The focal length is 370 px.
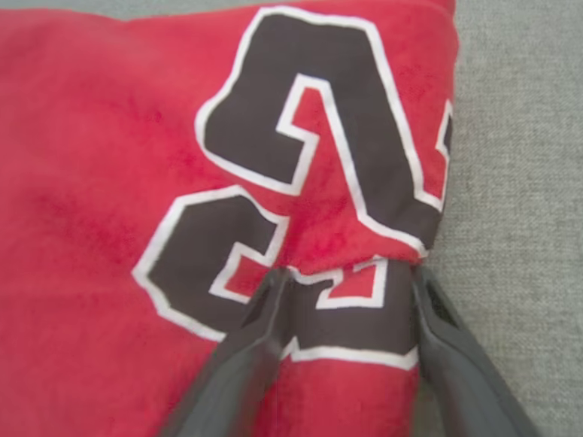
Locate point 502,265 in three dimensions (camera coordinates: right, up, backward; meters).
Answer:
(0.055, -0.012, -0.088)

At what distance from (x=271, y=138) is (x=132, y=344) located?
6.1cm

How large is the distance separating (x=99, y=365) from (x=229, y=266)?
0.037 metres

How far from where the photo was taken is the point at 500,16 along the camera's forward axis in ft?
0.453

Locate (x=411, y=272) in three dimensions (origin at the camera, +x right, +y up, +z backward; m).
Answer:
(0.031, -0.014, -0.091)

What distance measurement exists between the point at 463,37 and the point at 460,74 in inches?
0.84

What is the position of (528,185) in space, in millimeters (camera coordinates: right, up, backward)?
(67, 10, -96)

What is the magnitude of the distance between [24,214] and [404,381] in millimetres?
107

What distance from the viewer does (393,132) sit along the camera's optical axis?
0.096 m

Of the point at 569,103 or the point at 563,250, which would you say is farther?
the point at 569,103

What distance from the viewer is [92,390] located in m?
0.086

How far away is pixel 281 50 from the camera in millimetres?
106

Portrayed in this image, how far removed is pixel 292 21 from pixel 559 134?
3.30 inches

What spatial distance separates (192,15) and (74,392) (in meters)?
0.110

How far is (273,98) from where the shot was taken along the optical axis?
0.342ft

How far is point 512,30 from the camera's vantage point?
0.132 m

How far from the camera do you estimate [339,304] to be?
0.089 meters

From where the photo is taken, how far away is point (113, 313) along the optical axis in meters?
0.094

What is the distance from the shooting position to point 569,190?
0.091m
